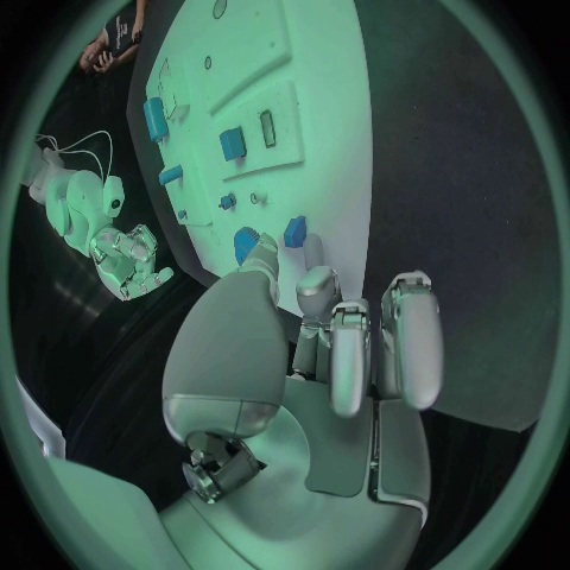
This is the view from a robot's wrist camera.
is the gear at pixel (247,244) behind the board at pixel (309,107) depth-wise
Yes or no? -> yes
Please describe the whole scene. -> A robot hand with metallic fingers reaches towards a pale table holding several small blue parts and pale boards. Another robot hand is on the left, and part of a person in a dark shirt shows at the top left. The view is round with dark corners and has a green tint.
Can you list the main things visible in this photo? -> Robot hands, a pale table, blue parts, pale boards, white cables and part of a person
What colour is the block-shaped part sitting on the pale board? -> Blue
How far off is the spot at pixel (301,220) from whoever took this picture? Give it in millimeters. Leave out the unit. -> 145
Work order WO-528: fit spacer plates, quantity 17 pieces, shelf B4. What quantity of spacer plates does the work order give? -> 17 pieces
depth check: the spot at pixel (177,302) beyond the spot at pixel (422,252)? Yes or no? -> yes
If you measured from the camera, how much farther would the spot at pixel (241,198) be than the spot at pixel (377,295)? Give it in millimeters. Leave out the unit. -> 31
